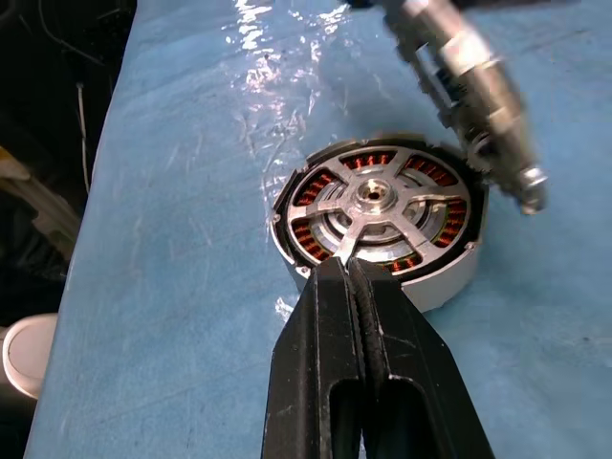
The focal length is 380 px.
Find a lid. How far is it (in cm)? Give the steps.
Position in the image: (26, 348)
Opposite edges: (16, 388), (33, 317)
Size in the image = sqrt((33 - 16)**2 + (388 - 317)**2) = 73 px
Actual size ~ 6.1 cm
Distance from the camera = focal length * actual size / size in the image = 380 * 6.1 / 73 = 31.8 cm
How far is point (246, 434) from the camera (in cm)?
15.0
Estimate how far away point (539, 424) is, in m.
0.131
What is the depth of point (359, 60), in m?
0.321
